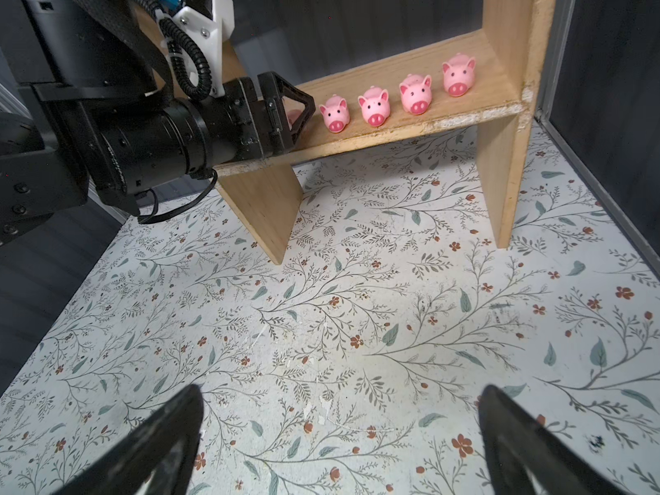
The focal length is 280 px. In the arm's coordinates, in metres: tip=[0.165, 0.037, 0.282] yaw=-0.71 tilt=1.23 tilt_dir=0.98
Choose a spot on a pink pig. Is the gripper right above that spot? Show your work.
Pink pig: at (414, 88)
Going straight down, the gripper lands at: (421, 476)
Error right in the picture ≈ 0.073 m, ignoring height (the point only appears left of the landing spot because of the viewpoint)
Error up in the picture ≈ 0.277 m
Picture right, in the arm's axes = (cos(yaw), sin(yaw)) = (cos(-0.71), sin(-0.71)) = (0.758, -0.652)
Picture up, in the arm's axes = (-sin(yaw), cos(yaw)) = (0.652, 0.758)
Move = error right · picture right + error up · picture up = 0.073 · (0.758, -0.652) + 0.277 · (0.652, 0.758) = (0.236, 0.162) m
New position = tip + move = (0.165, 0.037) + (0.236, 0.162) = (0.401, 0.199) m
Length of the move = √(0.236² + 0.162²) = 0.286 m
Lined up (within 0.02 m)? 0.286 ≥ 0.02, so no
